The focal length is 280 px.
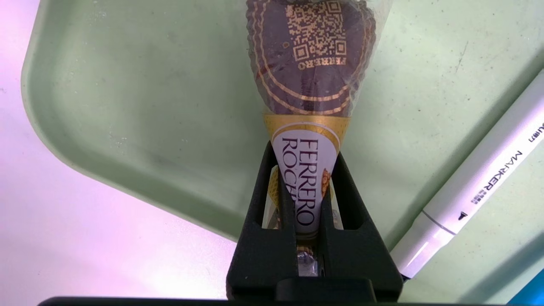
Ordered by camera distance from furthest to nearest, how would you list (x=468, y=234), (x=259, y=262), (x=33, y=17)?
(x=468, y=234) > (x=33, y=17) > (x=259, y=262)

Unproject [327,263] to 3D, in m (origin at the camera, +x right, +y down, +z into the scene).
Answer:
(0.013, 0.027, 0.069)

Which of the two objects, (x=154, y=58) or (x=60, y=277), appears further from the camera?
(x=60, y=277)

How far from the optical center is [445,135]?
133mm

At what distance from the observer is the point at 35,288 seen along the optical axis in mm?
159

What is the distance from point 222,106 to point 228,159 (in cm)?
2.6

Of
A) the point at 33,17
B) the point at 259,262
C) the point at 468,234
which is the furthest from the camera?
the point at 468,234

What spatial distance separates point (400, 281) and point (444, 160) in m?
0.097

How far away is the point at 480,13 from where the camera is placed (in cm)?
11.7

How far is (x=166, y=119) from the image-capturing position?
0.422ft

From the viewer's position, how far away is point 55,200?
0.143 metres

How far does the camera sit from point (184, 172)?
13.7 cm

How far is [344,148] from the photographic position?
5.28 inches

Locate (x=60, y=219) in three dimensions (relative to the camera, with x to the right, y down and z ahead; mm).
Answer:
(-115, 34, 146)

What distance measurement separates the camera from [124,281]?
159mm

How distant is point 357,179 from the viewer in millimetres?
139

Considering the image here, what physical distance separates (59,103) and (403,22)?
0.516 feet

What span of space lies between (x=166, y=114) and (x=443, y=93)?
0.129 metres

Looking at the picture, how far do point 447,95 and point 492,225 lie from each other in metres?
0.079

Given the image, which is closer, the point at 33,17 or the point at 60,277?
the point at 33,17

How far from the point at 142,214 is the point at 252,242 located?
0.327ft

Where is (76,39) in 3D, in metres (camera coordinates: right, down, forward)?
(-0.085, -0.050, 0.117)
